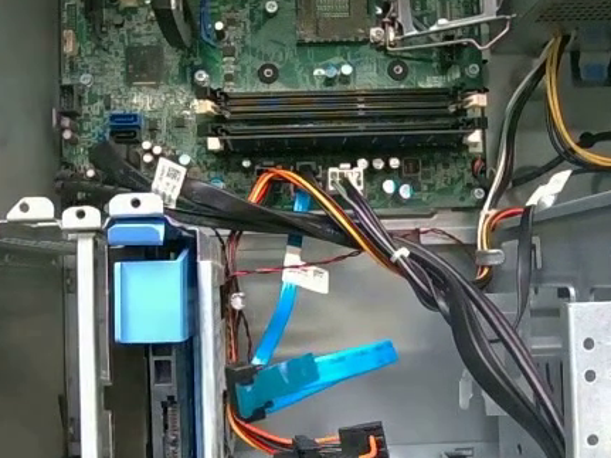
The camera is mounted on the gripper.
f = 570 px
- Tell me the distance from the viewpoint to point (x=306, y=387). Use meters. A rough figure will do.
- 0.22m
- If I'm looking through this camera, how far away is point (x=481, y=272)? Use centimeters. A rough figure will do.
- 31cm
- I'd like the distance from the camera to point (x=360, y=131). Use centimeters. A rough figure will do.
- 31cm
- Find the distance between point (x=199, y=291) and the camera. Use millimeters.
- 190mm
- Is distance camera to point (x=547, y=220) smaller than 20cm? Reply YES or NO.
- NO
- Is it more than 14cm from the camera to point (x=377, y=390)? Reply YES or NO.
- YES
